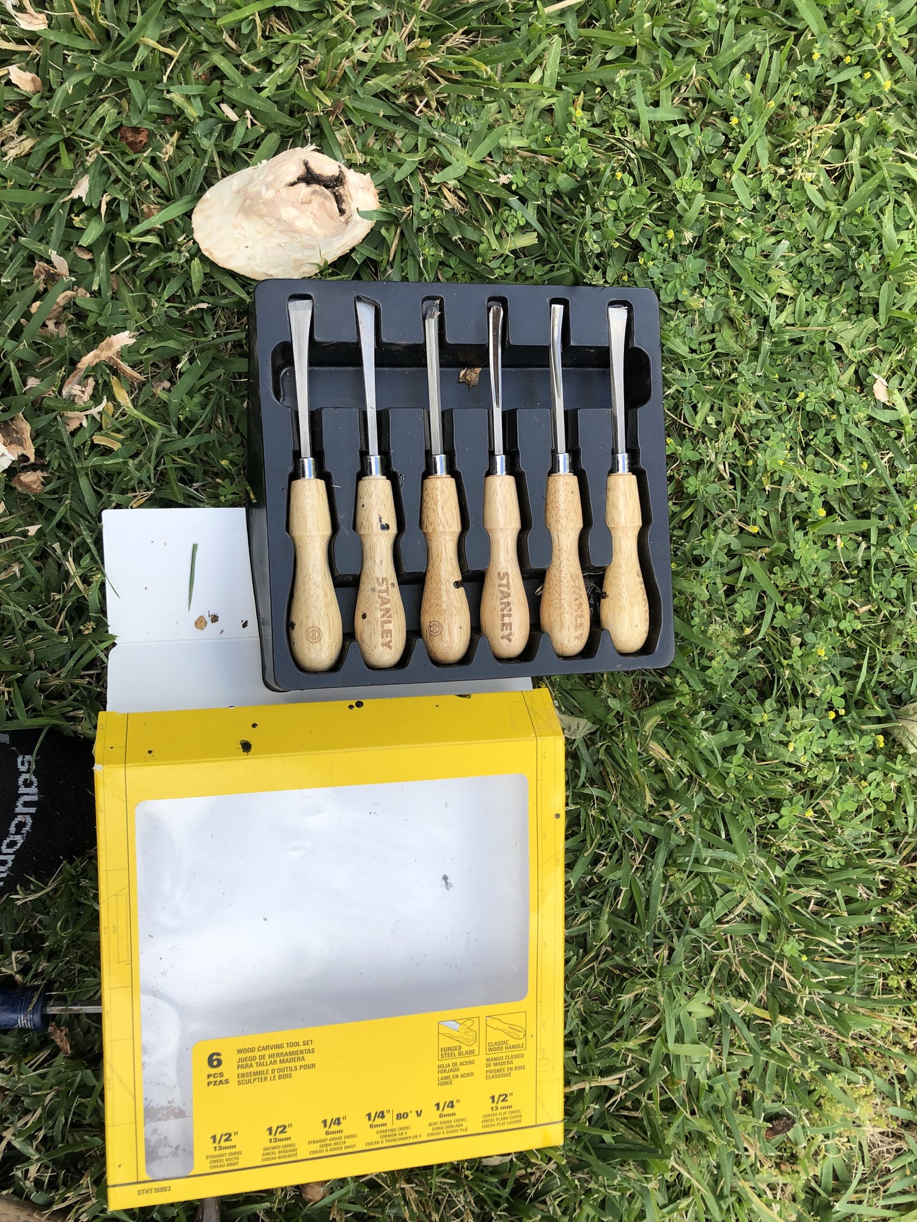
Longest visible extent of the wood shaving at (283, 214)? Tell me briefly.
That's around 8.8 centimeters.
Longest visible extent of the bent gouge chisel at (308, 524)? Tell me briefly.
That's around 16.0 centimeters.
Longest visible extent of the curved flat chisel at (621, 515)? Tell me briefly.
That's around 15.9 centimeters.
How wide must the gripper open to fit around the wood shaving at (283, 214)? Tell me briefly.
About 5.7 centimeters.
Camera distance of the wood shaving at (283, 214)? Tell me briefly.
That's 51.6 centimeters.
